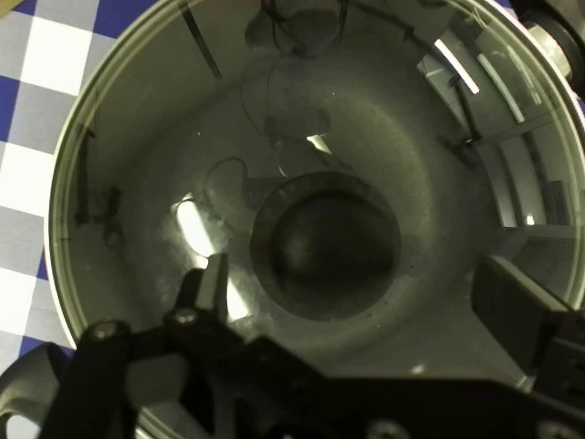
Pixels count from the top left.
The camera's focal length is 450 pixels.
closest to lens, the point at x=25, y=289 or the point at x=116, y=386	point at x=116, y=386
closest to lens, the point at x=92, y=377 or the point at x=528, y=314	point at x=92, y=377
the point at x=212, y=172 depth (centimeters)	30.4
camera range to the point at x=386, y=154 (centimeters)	31.0
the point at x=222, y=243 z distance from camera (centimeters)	30.9
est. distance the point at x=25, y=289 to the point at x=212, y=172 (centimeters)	15.9
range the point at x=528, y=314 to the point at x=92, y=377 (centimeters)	11.8
